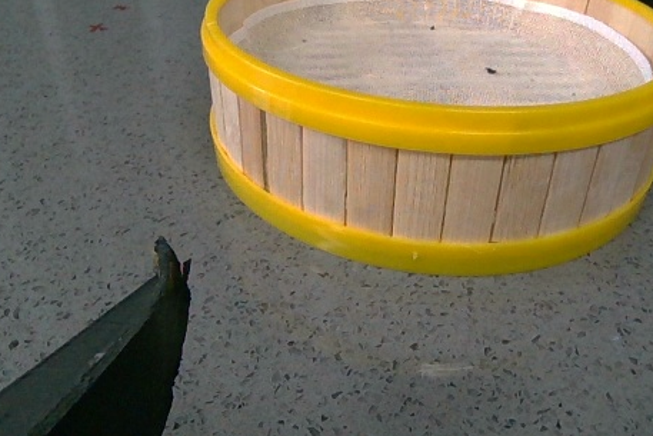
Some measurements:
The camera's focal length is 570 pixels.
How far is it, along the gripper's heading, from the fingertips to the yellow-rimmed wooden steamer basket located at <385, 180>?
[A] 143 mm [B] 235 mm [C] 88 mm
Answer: C
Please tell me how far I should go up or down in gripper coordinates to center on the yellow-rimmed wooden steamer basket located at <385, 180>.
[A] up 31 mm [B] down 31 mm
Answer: B
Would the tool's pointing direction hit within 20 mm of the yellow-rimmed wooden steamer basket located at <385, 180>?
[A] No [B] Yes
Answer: A
